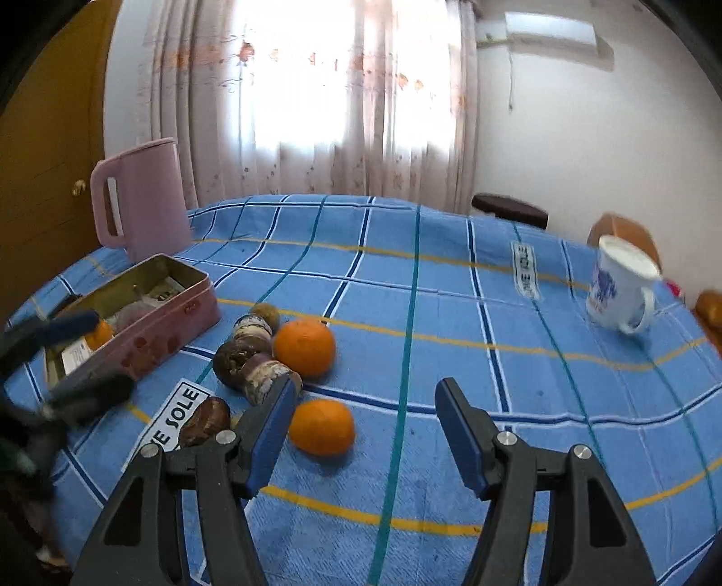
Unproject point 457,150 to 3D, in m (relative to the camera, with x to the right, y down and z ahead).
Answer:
(0.746, -1.274, 1.847)

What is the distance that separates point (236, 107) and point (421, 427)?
4.008 ft

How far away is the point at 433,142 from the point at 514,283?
1.86m

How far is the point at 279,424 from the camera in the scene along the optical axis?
0.09 m

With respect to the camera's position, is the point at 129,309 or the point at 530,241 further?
the point at 530,241

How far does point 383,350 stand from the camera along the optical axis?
0.23 metres

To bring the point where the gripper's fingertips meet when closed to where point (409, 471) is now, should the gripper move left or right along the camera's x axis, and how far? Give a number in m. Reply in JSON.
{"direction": "right", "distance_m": 0.025}

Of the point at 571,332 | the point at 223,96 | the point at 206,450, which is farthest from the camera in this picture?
the point at 223,96

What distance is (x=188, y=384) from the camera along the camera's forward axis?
0.597 feet

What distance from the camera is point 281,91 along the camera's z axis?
2.929 feet

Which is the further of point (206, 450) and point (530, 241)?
point (530, 241)

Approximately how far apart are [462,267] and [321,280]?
185 millimetres

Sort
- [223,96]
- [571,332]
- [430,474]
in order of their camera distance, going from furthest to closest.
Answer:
[223,96] → [571,332] → [430,474]

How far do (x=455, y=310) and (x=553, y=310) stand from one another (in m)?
0.14

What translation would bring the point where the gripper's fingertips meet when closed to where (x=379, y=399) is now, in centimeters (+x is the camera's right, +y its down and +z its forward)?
(1.0, 2.5, 5.6)

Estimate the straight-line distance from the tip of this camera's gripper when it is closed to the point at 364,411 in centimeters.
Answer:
5.7

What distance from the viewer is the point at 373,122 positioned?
1.25 meters

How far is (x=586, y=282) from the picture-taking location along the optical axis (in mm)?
311

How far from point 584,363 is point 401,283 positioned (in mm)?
223

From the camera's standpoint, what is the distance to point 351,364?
0.21 meters

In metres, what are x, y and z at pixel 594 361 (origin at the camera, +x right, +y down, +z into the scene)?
(0.234, 0.052, 0.205)

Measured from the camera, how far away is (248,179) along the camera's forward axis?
3.241 ft

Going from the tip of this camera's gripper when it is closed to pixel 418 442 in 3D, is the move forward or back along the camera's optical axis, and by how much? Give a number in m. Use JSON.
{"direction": "forward", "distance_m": 0.027}

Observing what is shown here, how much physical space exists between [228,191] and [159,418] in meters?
1.06

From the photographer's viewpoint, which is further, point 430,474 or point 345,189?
point 345,189

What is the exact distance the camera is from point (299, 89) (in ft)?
3.10

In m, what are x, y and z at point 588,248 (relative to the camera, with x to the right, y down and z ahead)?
(0.362, -0.101, 0.330)
